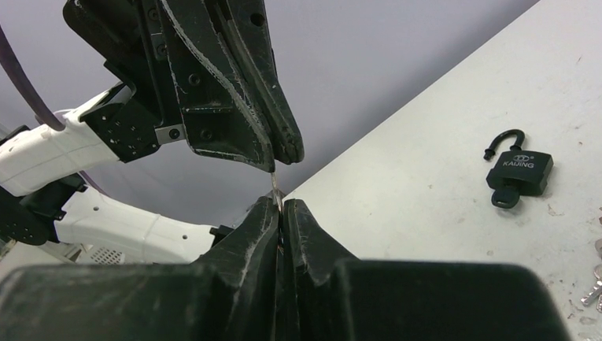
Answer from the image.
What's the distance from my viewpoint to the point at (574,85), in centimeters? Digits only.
46

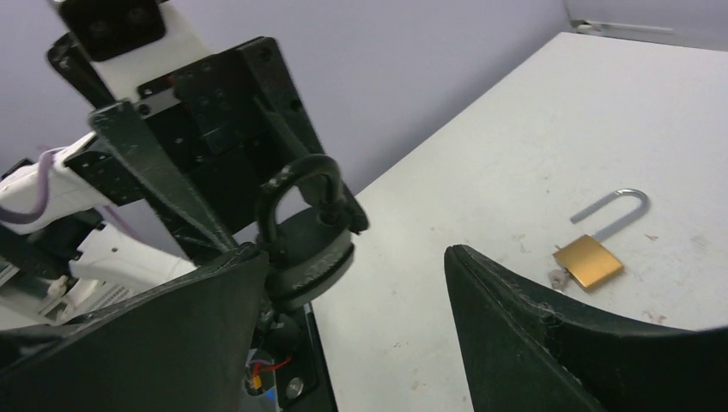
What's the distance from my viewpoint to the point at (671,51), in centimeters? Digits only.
55

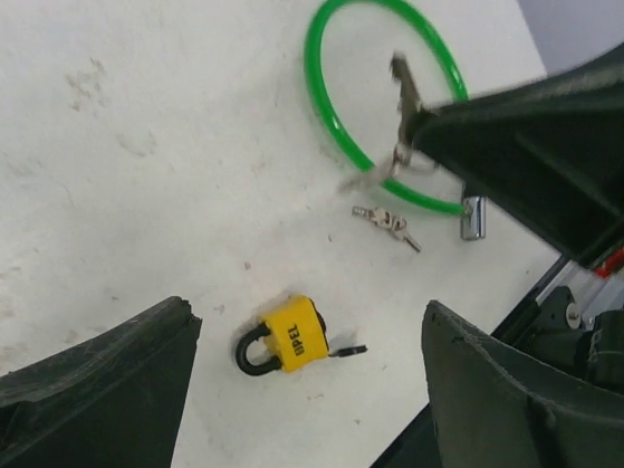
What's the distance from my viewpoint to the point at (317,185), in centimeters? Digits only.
40

